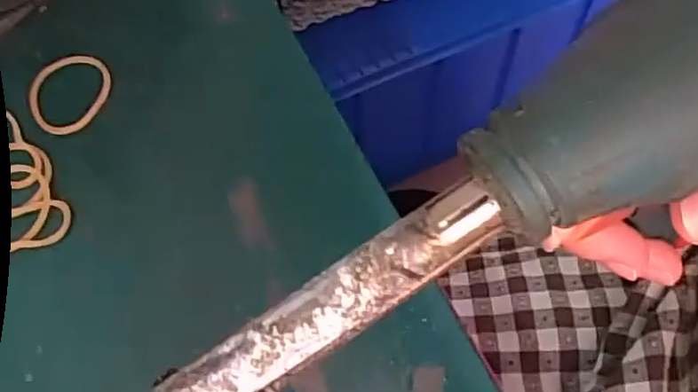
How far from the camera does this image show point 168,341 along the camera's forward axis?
0.213 metres

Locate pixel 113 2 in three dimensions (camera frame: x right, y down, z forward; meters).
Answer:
(-0.099, -0.082, 0.281)

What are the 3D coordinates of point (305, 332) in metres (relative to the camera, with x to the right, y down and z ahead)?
(-0.009, 0.027, 0.134)

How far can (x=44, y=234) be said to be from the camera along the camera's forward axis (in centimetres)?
22.9

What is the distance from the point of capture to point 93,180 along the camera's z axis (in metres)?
0.241

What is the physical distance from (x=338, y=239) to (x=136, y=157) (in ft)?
0.272

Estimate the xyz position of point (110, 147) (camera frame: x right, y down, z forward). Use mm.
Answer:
(-89, -18, 249)

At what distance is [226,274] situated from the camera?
22.6cm

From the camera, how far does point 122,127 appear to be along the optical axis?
25.3 cm

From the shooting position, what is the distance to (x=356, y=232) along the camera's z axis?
226 mm

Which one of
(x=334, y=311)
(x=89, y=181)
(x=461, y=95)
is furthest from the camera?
(x=461, y=95)

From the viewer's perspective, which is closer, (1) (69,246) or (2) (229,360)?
(2) (229,360)

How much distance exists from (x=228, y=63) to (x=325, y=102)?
4.6cm

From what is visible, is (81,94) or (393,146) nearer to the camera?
(81,94)

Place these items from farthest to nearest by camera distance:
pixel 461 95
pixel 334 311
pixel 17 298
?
1. pixel 461 95
2. pixel 17 298
3. pixel 334 311

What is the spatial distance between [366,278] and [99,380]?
4.51 inches

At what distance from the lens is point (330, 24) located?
0.917 meters

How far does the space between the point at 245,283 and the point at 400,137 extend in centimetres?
76.1

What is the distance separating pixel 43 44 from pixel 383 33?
683 millimetres

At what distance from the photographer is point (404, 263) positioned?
134mm

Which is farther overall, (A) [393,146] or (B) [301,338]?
(A) [393,146]

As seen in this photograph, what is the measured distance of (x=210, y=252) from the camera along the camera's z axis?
0.755 feet
